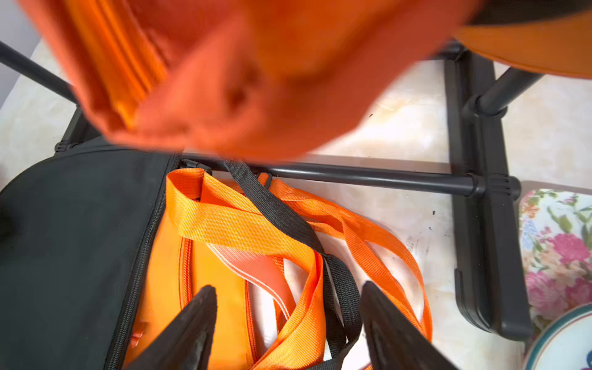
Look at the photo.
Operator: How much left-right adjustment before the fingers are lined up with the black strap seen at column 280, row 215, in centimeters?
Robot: For the fingers to line up with the black strap seen at column 280, row 215, the hand should shift 1.4 centimeters to the left.
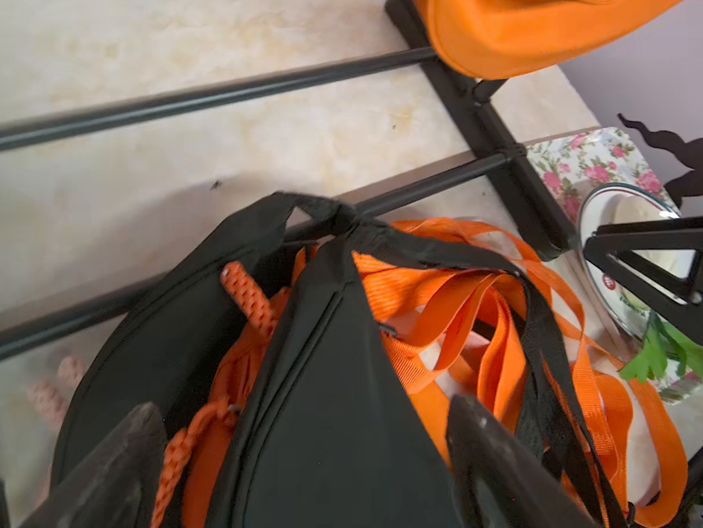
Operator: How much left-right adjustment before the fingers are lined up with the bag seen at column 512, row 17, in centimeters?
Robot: For the fingers to line up with the bag seen at column 512, row 17, the hand should shift 13.8 centimeters to the right.
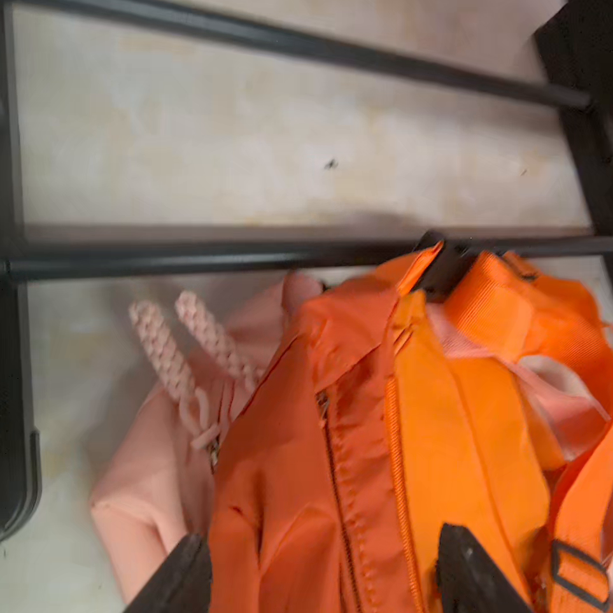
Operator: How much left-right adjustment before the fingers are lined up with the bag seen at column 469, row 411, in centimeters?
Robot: For the fingers to line up with the bag seen at column 469, row 411, the hand should shift 10.4 centimeters to the right.
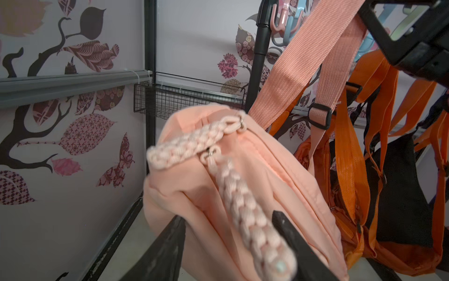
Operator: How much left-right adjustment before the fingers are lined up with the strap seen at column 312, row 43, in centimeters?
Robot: For the fingers to line up with the strap seen at column 312, row 43, the hand should shift 9.8 centimeters to the right.
